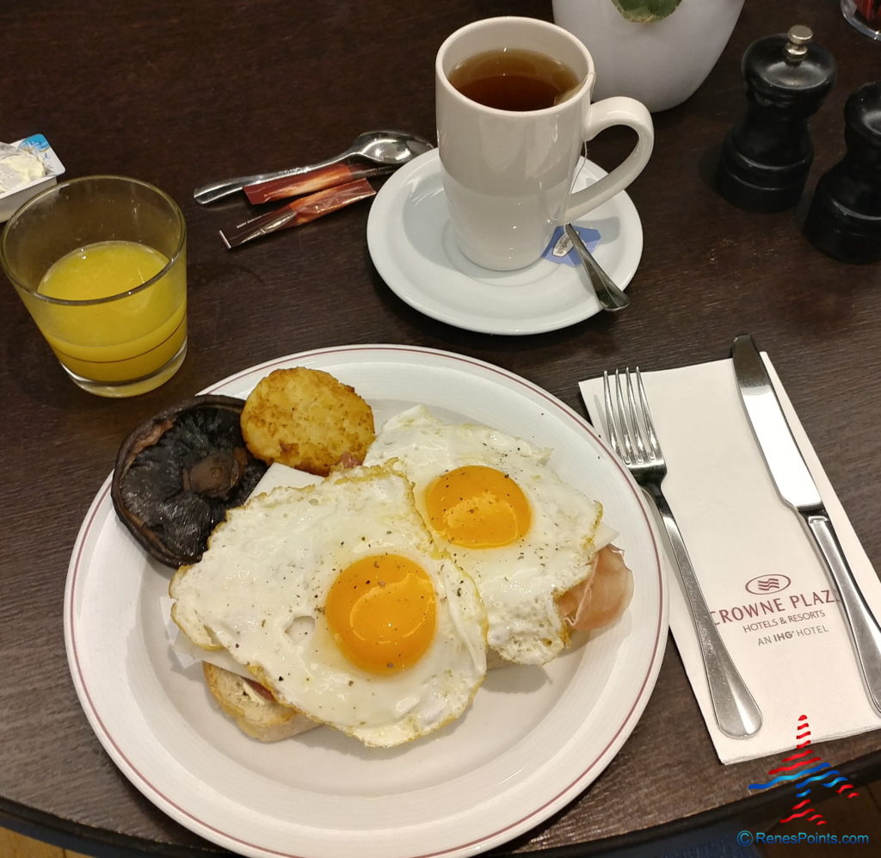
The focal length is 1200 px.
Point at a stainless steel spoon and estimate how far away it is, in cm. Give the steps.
Position in the image: (360, 149)
Edge pixels: (193, 194), (428, 140)
Apparent span = √((428 - 193)² + (194 - 140)²) = 241 px
Real span ≈ 14.3 cm
Depth = focal length × real span / apparent span = 1200 × 14.3 / 241 = 71.2 cm
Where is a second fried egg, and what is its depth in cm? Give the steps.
Position in the image: (499, 523)
Edge pixels: (417, 407), (567, 639)
Apparent span = √((567 - 417)² + (639 - 407)²) = 276 px
Real span ≈ 12.2 cm
Depth = focal length × real span / apparent span = 1200 × 12.2 / 276 = 53.0 cm
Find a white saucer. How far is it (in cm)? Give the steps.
Position in the image: (476, 287)
Edge pixels: (367, 239), (629, 279)
Apparent span = √((629 - 367)² + (279 - 239)²) = 265 px
Real span ≈ 14.3 cm
Depth = focal length × real span / apparent span = 1200 × 14.3 / 265 = 64.8 cm
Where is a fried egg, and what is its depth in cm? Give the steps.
Position in the image: (341, 606)
Edge pixels: (212, 534), (479, 682)
Apparent span = √((479 - 212)² + (682 - 534)²) = 305 px
Real span ≈ 13.0 cm
Depth = focal length × real span / apparent span = 1200 × 13.0 / 305 = 51.1 cm
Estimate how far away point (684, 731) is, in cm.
51.4
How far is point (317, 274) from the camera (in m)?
0.670
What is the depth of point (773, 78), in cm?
64.5
